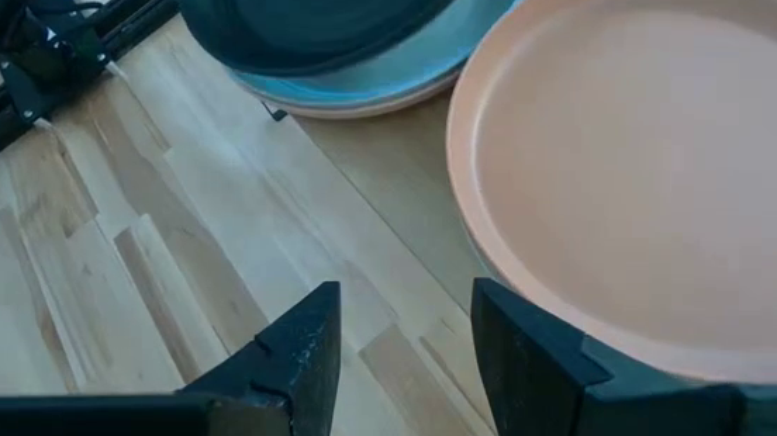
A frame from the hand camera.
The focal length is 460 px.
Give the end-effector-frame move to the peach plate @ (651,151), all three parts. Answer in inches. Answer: right 4.4, then up 0.6, then forward 3.8
